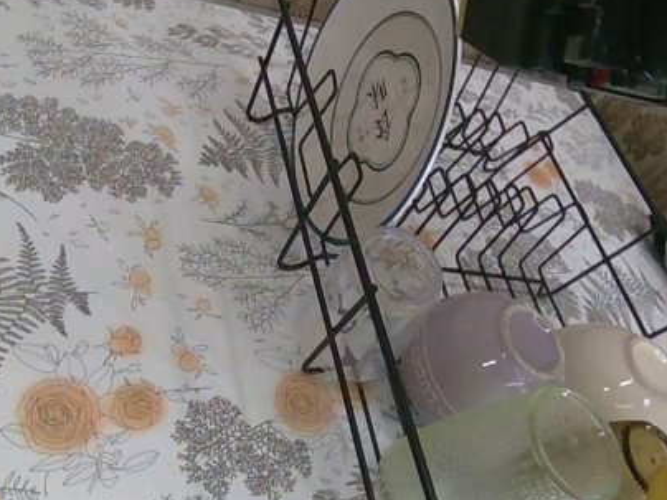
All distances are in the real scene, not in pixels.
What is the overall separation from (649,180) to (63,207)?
800 mm

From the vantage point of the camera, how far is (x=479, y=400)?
0.39 metres

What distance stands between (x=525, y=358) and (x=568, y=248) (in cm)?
31.1

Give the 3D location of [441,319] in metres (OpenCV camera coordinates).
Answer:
(0.067, 0.044, 0.405)

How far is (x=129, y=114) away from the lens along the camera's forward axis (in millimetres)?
467

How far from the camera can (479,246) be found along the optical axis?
1.962 ft

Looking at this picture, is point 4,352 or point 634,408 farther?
point 634,408

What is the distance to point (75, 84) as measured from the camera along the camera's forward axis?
0.46m

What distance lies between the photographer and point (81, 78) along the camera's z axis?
0.46 meters

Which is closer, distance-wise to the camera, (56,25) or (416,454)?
(416,454)

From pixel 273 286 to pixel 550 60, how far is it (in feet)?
0.82

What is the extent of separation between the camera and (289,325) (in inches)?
17.04

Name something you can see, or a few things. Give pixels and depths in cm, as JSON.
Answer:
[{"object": "cream bowl", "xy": [623, 375], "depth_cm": 44.2}, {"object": "lilac bowl", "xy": [482, 350], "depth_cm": 39.1}, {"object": "amber cup", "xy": [639, 452], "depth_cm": 37.5}]

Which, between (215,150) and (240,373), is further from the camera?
(215,150)

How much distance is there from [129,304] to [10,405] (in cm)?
9.0

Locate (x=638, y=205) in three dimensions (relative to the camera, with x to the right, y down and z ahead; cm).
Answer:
(38.1, -5.5, 82.0)

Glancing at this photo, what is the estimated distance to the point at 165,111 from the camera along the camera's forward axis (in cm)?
48.9

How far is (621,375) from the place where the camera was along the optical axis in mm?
442
